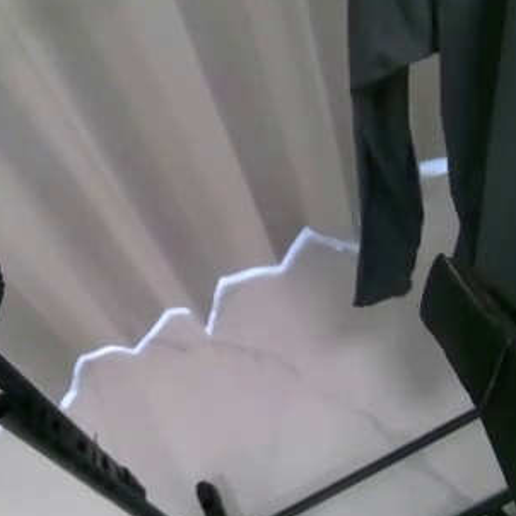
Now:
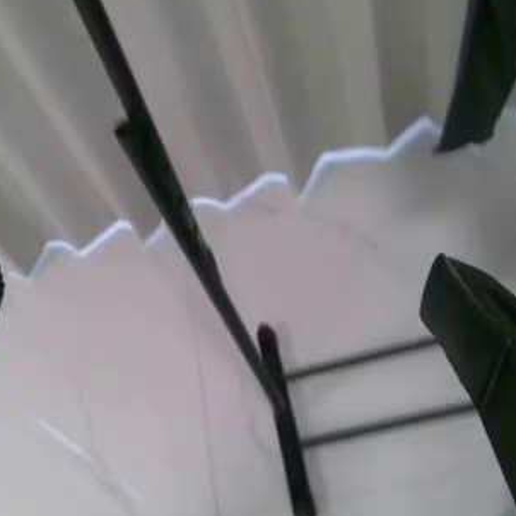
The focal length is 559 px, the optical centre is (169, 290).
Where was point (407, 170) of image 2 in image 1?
[305, 283]
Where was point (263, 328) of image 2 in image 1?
[203, 486]
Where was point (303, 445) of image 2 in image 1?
out of view
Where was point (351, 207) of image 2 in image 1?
[260, 331]
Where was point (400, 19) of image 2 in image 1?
[263, 152]
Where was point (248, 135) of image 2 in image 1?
[142, 281]
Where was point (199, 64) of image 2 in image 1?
[76, 229]
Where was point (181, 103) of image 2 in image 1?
[67, 267]
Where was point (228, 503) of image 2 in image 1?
out of view
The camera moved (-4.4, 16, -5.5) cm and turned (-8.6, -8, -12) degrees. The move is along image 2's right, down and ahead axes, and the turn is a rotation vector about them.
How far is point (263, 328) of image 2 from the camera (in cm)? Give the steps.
Match in image 1: (203, 486)
Lens distortion: small
Corrected for the turn = (203, 486) rotated by (8.6, 8, 12) degrees = (247, 409)
Shift in y = 409 - 328 = 81 px
Pixels from centre = 409 - 290 = 119 px
Depth = (focal length * move down - pixels from centre * move ahead) / shift = (559 * 16 - 119 * (-5.5)) / 81 = (8944 - (-654.5)) / 81 = 9598.5 / 81 = 118.5 cm
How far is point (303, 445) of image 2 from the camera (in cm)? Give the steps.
Match in image 1: out of view, so can't triangulate
Estimated depth ~ 103.0 cm
